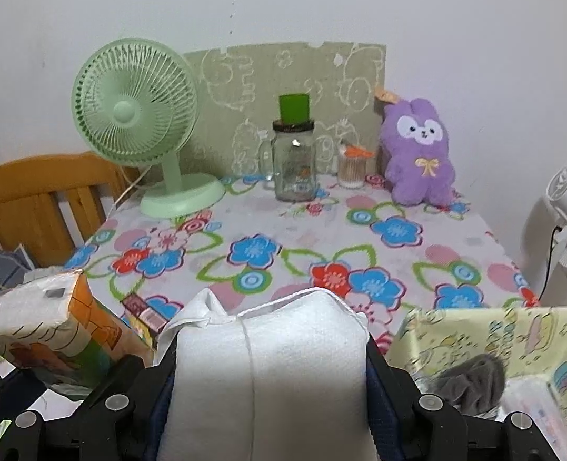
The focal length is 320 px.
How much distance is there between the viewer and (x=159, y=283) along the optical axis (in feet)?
1.318

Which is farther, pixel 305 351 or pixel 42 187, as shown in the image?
pixel 42 187

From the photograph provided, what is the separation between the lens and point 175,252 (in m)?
0.464

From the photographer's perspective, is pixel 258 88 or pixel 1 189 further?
pixel 1 189

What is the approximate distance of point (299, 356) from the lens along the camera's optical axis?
0.277ft

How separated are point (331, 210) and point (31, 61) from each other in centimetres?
82.5

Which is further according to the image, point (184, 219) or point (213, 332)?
point (184, 219)

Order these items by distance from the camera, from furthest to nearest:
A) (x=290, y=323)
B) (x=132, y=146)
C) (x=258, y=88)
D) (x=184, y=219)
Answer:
(x=258, y=88)
(x=184, y=219)
(x=132, y=146)
(x=290, y=323)

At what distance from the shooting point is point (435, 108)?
596mm

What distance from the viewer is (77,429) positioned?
0.195 feet

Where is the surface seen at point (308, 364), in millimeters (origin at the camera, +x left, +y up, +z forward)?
(-7, -37, 84)

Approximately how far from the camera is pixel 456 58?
0.533 meters

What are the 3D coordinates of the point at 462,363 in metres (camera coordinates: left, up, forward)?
(-0.143, -0.102, 0.213)

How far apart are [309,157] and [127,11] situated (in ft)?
1.679

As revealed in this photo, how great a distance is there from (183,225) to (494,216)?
727 mm

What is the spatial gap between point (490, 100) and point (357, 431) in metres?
0.736

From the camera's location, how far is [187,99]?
441 mm

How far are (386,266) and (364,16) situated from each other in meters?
0.478

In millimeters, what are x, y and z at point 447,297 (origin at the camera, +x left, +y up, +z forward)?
(-198, -77, 349)

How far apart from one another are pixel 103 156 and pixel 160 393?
522mm

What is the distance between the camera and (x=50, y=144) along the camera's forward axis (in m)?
0.675

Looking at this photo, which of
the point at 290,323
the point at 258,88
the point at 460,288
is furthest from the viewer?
the point at 258,88

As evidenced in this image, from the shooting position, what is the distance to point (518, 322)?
0.638 feet
